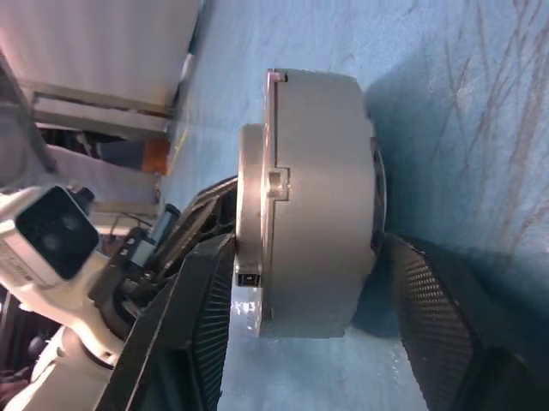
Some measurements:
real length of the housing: 8.4 centimeters
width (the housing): 4.0 centimeters
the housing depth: 8.7 centimeters
